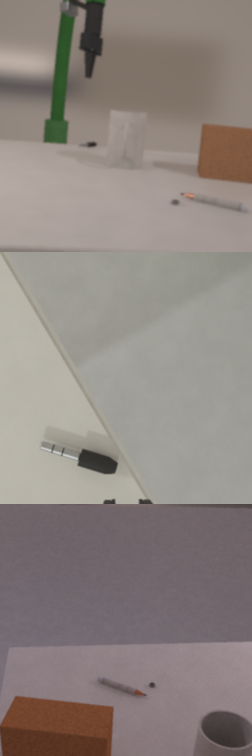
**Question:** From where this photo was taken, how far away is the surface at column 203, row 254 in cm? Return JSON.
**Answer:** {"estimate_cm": 107.5}

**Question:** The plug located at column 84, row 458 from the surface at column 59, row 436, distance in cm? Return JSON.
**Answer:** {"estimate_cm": 2.7}

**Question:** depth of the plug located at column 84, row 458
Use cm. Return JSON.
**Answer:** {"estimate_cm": 33.4}

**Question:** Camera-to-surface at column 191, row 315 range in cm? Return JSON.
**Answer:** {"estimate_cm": 109.1}

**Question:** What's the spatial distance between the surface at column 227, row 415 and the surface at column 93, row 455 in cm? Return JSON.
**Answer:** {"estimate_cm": 83.0}

